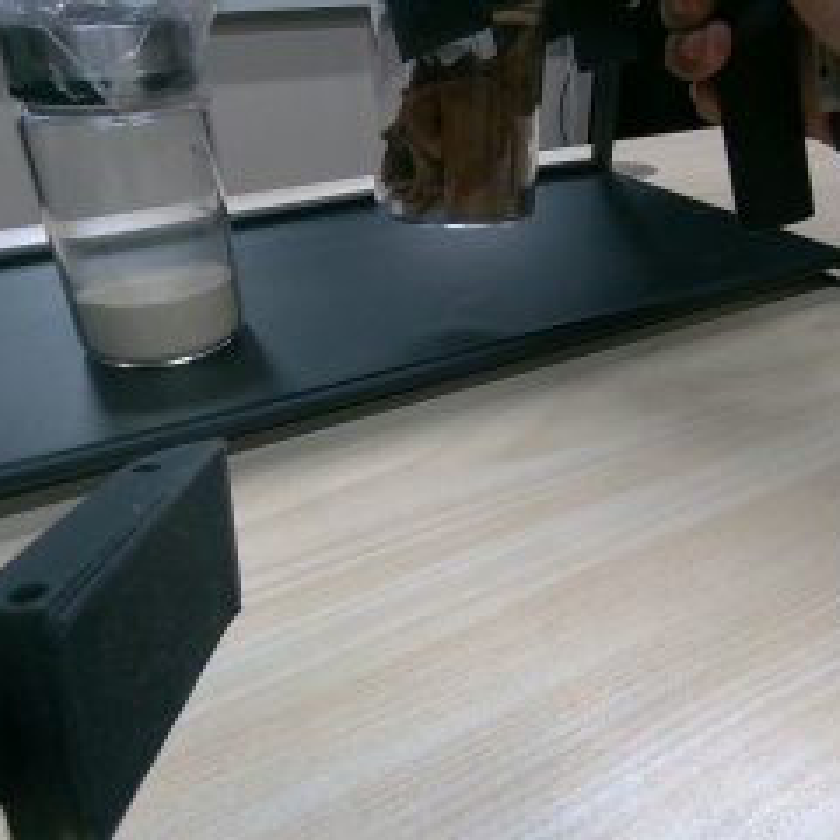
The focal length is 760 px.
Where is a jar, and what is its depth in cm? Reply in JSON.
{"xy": [460, 50], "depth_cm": 25.9}
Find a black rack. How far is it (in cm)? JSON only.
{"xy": [393, 306], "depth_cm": 30.7}
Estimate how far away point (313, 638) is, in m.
0.172
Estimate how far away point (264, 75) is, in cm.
151.9
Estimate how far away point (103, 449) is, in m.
0.214
